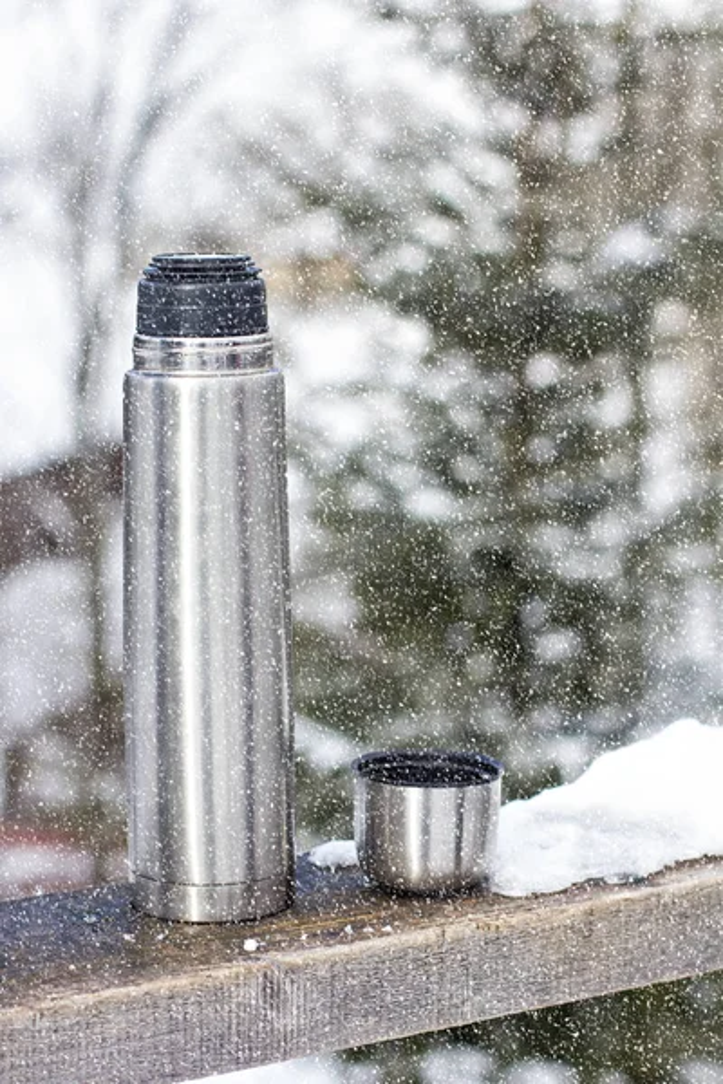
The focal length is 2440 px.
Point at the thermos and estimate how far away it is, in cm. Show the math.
Pixel: (206, 595)
Endpoints: (201, 259), (212, 920)
Span in pixels = √((212 - 201)² + (920 - 259)²) = 661 px
Actual span ≈ 28.1 cm
Depth = focal length · actual span / span in pixels = 2440 · 28.1 / 661 = 103.7 cm
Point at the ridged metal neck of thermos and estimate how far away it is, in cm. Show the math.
Pixel: (203, 355)
Endpoints: (134, 355), (272, 353)
Span in pixels = √((272 - 134)² + (355 - 353)²) = 138 px
Actual span ≈ 5.7 cm
Depth = focal length · actual span / span in pixels = 2440 · 5.7 / 138 = 100.8 cm
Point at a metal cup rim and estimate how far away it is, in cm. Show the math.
Pixel: (427, 768)
Endpoints: (351, 766), (503, 770)
Span in pixels = √((503 - 351)² + (770 - 766)²) = 152 px
Actual span ≈ 7.0 cm
Depth = focal length · actual span / span in pixels = 2440 · 7.0 / 152 = 112.4 cm
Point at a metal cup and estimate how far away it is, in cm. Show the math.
Pixel: (427, 819)
Endpoints: (355, 788), (496, 846)
Span in pixels = √((496 - 355)² + (846 - 788)²) = 152 px
Actual span ≈ 6.8 cm
Depth = focal length · actual span / span in pixels = 2440 · 6.8 / 152 = 109.2 cm
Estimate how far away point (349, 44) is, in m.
1.243
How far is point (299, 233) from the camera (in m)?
1.251
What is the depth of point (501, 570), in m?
1.341
